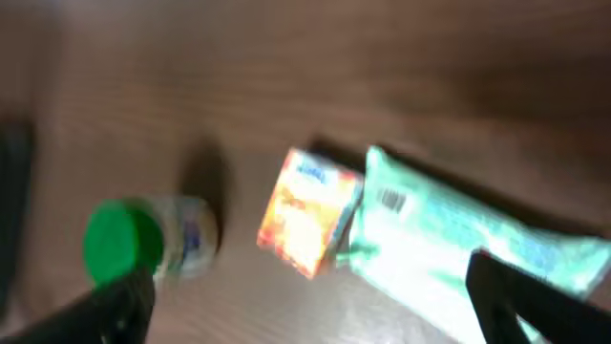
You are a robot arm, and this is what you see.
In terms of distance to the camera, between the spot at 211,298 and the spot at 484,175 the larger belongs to the spot at 211,298.
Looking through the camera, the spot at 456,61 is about 7.9 in away.
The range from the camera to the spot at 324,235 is 8.2 in.
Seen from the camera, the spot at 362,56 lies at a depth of 9.1 in.
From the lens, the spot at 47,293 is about 16.4 in away.
